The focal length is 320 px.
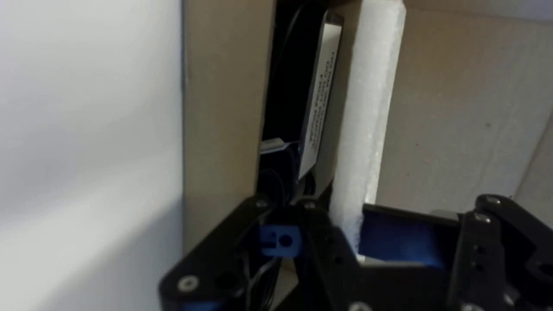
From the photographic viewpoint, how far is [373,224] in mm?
129

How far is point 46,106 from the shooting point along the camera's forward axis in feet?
0.29

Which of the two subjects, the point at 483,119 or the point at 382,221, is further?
the point at 483,119

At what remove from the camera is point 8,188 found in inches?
3.34

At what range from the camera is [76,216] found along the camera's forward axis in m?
0.11

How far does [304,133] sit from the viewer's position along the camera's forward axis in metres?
0.20

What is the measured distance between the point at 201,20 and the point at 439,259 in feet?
0.43

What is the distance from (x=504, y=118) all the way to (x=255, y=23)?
0.18 m

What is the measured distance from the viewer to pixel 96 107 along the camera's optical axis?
4.03 inches

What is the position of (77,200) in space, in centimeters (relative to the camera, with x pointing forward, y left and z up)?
(10.5, 6.7, -1.4)

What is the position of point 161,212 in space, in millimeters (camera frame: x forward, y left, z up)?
(149, 55, -26)

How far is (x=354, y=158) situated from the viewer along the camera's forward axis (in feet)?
0.40

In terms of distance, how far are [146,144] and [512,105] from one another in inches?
8.54

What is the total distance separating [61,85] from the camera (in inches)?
3.55

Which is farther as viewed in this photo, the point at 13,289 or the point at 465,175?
the point at 465,175

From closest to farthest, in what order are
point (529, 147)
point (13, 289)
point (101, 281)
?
point (13, 289) → point (101, 281) → point (529, 147)

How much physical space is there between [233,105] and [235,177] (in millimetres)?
34
